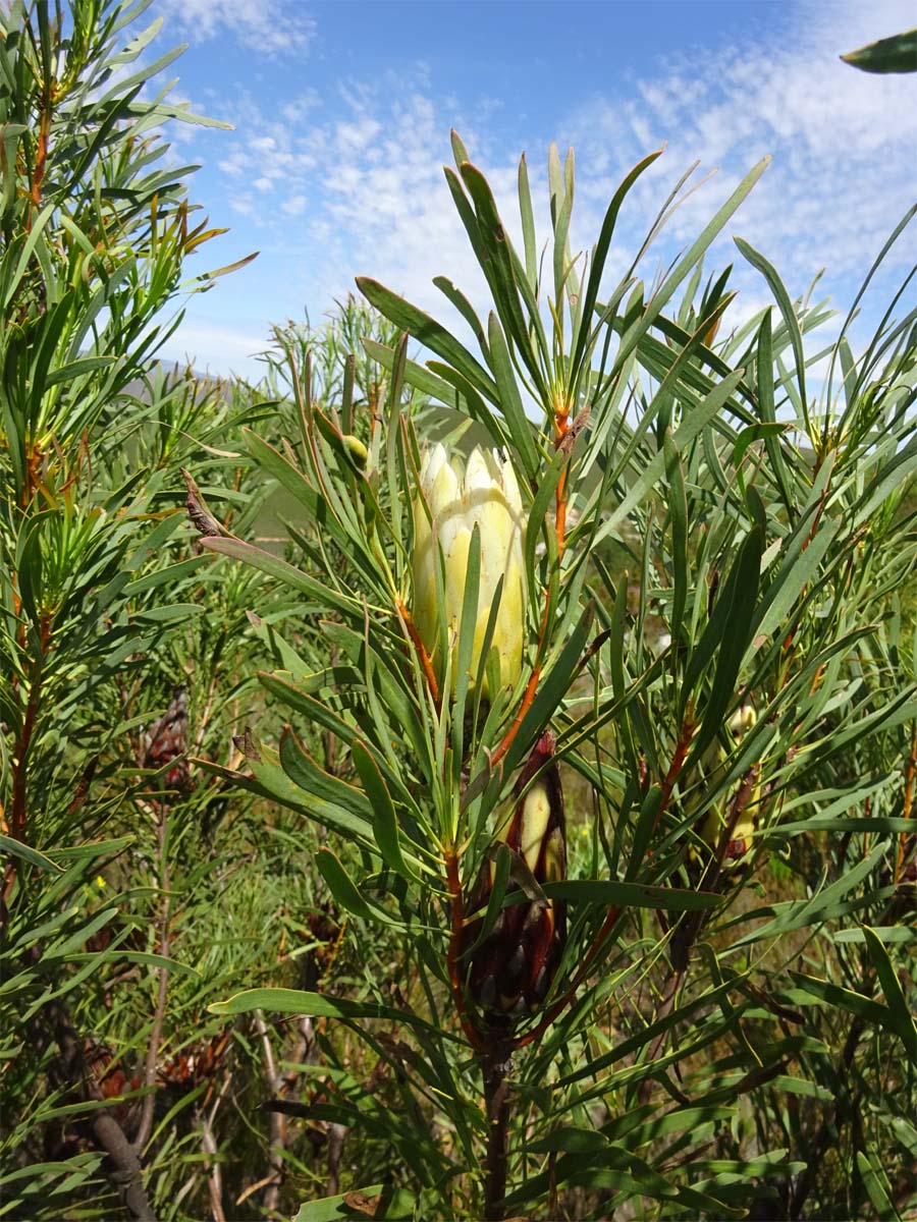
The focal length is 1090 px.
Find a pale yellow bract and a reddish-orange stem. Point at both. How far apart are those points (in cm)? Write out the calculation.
Pale yellow bract: pixel (452, 534), depth ≈ 38.9 cm
Reddish-orange stem: pixel (456, 945), depth ≈ 41.0 cm
Difference in the image plane ≈ 15.3 cm
Depth difference = 41.0 − 38.9 = 2.1 cm
Straight-line distance = √(difference in the image plane² + depth difference²) = √(15.3² + 2.1²) = 15.4 cm
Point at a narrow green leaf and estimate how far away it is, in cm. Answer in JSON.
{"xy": [380, 809], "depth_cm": 33.0}
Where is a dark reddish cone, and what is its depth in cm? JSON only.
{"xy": [524, 924], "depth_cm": 41.2}
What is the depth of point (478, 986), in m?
0.42
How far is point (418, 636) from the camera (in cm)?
40.7
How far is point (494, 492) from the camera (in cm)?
39.5
